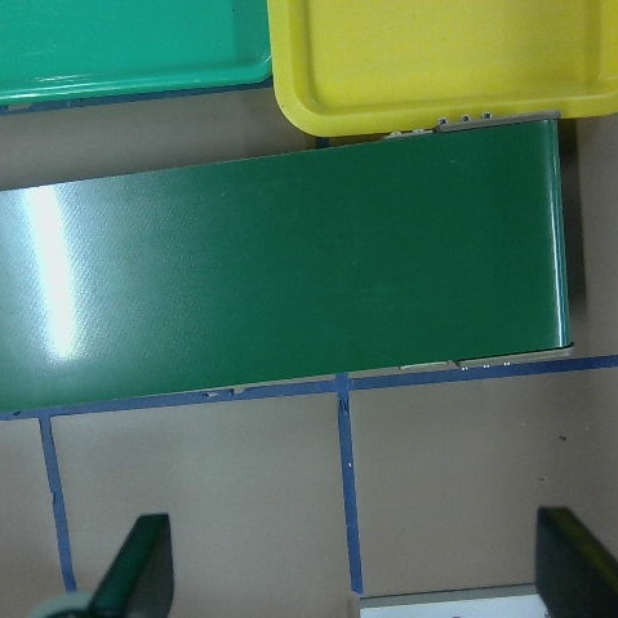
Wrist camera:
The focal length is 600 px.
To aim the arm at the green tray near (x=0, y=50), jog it 24cm to the left and 22cm up.
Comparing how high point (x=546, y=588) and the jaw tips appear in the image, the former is lower.
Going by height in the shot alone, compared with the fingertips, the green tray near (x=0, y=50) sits higher.
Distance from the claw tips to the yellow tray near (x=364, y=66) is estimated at 37cm.
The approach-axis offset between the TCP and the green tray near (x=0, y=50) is 31cm.
